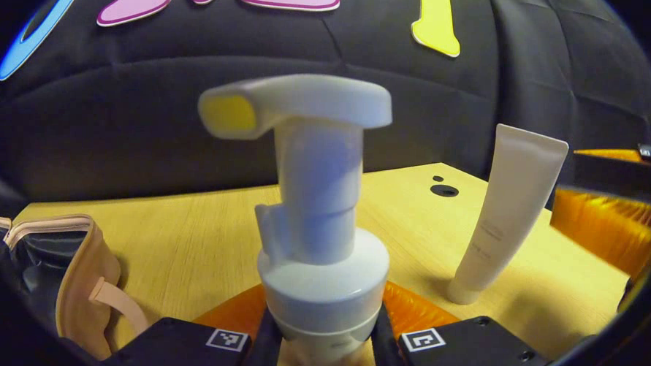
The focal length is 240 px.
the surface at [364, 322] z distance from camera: 76 mm
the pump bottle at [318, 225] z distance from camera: 66 mm
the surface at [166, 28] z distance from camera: 190 mm
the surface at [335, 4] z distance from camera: 266 mm
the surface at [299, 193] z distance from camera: 63 mm
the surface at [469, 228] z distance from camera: 299 mm
